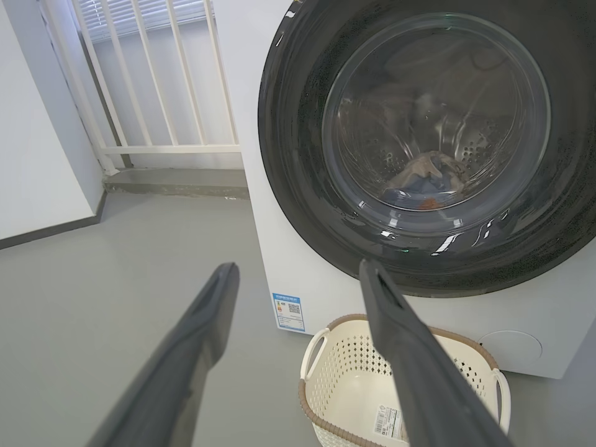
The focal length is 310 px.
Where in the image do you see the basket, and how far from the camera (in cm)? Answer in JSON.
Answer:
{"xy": [341, 373], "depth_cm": 57.9}

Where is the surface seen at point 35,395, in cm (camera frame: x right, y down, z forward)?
(-56.9, 37.4, 65.1)

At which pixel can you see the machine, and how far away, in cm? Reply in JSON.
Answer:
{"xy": [284, 260], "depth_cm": 58.5}

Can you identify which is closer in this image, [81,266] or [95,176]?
[81,266]

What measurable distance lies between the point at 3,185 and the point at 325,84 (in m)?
1.540

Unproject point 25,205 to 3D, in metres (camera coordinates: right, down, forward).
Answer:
(-1.197, -0.078, 1.322)

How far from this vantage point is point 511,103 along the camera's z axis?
0.349 m

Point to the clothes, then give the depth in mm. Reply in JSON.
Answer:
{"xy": [427, 183], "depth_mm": 449}

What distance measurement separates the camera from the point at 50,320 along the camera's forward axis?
0.868 meters

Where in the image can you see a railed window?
(160, 75)

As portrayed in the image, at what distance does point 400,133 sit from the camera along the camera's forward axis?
0.429 metres

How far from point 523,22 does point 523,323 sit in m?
0.434

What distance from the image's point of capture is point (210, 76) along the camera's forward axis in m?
1.340

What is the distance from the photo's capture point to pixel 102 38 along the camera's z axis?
1441mm

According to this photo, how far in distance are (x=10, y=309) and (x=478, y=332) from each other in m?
1.283

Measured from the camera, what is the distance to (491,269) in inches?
15.68

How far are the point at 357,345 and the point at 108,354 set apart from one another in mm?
591

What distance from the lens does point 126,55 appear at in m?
1.427

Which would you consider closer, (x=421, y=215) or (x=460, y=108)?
(x=460, y=108)

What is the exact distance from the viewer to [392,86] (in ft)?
1.303

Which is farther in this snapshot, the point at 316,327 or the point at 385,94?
the point at 316,327
